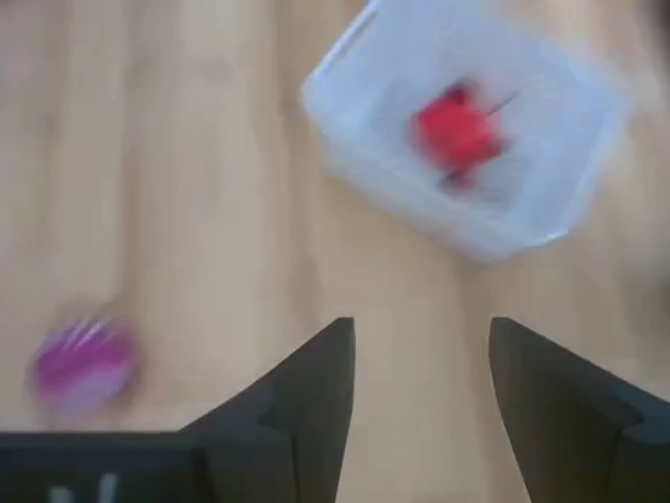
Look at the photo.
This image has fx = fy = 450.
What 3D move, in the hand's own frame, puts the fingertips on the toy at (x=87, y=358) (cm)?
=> 19.0 cm left, 9.7 cm down, 13.4 cm forward.
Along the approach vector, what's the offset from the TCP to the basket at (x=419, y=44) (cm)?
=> Approx. 32.7 cm.
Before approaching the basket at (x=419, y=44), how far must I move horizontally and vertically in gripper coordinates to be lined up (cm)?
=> 1.8 cm right, 8.9 cm up.
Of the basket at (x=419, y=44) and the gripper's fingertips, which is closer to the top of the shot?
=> The basket at (x=419, y=44).
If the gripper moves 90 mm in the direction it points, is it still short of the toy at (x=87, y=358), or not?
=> Yes.
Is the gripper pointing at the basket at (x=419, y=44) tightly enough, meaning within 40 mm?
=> No.
